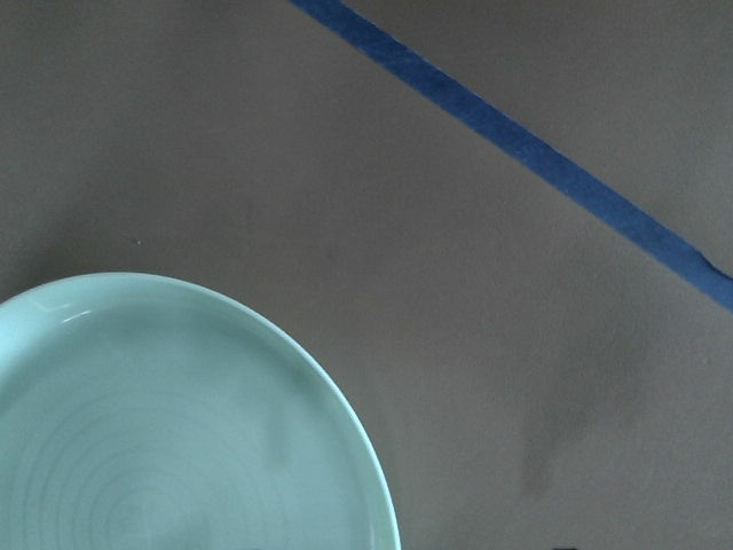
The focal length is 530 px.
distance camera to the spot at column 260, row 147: 19 cm.
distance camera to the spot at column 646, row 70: 17 cm.
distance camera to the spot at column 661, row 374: 17 cm.
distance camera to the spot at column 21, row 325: 18 cm.
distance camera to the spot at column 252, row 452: 18 cm.
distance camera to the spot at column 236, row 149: 19 cm.
